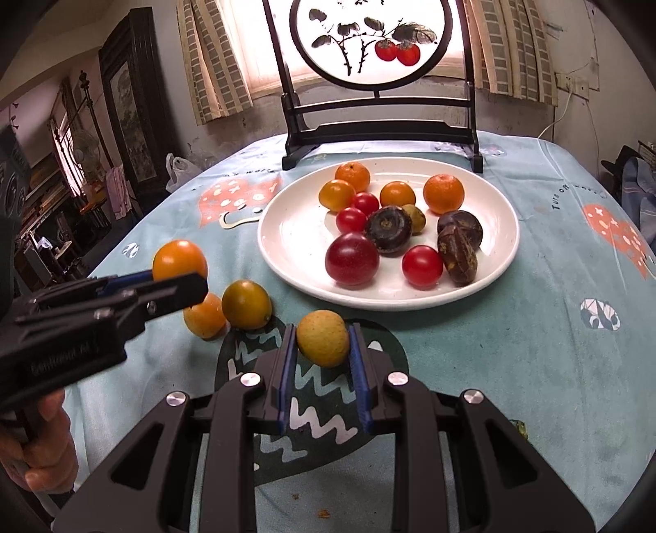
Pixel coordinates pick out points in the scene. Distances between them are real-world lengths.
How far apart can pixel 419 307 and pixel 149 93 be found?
5.703ft

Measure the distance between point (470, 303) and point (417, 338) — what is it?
0.053 metres

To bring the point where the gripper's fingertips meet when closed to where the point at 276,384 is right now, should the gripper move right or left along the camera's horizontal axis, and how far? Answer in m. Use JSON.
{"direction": "left", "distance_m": 0.018}

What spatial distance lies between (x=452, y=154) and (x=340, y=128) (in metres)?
0.216

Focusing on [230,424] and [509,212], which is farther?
[509,212]

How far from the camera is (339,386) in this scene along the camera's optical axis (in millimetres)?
146

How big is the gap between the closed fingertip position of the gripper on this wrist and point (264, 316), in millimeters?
69

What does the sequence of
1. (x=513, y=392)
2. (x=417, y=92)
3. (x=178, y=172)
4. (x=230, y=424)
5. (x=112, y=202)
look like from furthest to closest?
(x=112, y=202) → (x=178, y=172) → (x=417, y=92) → (x=513, y=392) → (x=230, y=424)

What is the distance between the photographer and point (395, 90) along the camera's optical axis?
31.89 inches

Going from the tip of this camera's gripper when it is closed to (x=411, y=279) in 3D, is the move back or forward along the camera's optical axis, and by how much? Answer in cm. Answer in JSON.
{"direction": "forward", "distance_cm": 4.5}

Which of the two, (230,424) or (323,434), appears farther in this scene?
(323,434)

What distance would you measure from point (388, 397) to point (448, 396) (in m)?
0.022

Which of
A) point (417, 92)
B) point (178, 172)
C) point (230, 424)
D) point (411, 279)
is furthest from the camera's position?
point (178, 172)

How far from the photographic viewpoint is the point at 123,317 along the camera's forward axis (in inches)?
2.86

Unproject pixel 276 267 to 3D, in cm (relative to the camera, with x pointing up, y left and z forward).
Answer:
(0.1, 3.6, 18.5)

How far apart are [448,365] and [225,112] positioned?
4.134ft

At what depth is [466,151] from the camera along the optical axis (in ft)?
1.243

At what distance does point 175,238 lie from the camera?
0.331m

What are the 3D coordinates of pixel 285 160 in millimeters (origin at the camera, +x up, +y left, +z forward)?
(202, 75, 443)

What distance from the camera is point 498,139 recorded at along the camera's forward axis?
417 mm

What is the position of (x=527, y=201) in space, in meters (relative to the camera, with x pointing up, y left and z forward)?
(0.083, -0.256, 0.234)

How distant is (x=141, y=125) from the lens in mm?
1055

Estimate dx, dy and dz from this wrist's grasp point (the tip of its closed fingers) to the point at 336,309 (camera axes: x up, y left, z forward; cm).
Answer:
(0.5, -0.8, 6.0)

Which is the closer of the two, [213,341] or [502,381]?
[502,381]

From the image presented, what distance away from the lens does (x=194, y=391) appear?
0.155m

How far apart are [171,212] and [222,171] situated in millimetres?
175

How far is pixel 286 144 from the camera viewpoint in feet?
1.438
